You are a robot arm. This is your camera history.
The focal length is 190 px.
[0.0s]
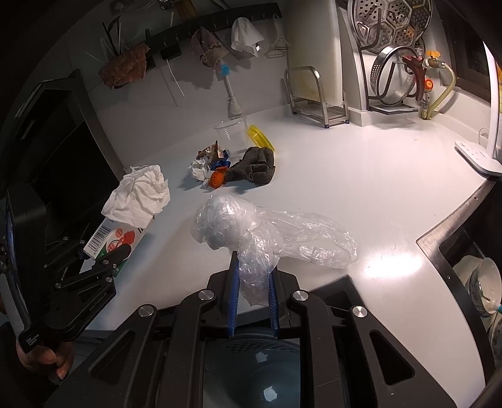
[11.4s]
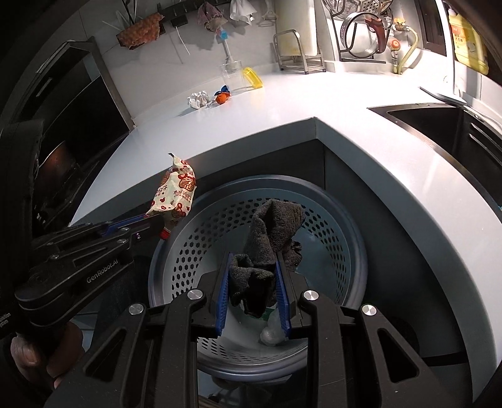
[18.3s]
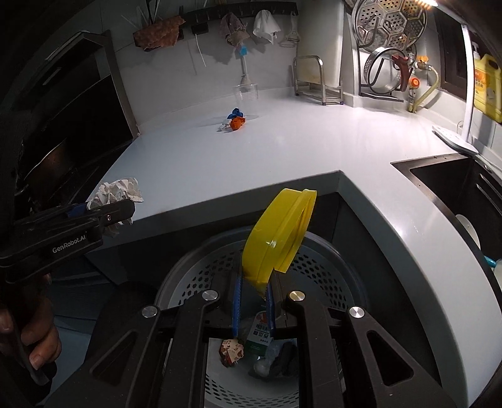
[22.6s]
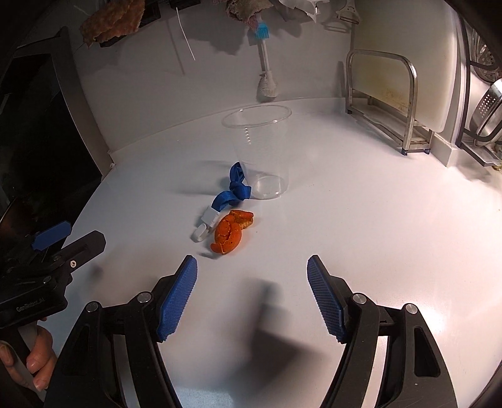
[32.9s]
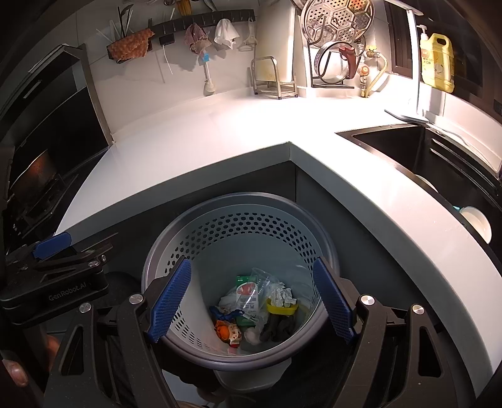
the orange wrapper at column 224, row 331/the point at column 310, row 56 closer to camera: orange wrapper at column 224, row 331
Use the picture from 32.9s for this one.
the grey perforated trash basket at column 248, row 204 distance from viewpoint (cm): 33
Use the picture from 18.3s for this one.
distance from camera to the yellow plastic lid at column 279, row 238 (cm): 9
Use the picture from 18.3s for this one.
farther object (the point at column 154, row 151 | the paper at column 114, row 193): point at column 154, row 151
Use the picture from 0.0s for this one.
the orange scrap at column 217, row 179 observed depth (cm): 34
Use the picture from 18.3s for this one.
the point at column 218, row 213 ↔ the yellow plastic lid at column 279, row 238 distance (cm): 16
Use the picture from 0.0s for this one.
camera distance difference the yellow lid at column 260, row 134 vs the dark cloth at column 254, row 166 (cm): 6
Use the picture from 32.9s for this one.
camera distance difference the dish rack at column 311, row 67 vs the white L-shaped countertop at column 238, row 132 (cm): 13
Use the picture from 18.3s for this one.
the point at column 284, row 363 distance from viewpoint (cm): 29
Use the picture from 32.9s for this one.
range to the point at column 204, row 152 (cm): 31
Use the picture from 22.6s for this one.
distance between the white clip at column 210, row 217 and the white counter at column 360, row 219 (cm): 15
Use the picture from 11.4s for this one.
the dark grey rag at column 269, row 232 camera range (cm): 12
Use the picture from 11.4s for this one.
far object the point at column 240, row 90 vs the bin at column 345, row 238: point at column 240, row 90
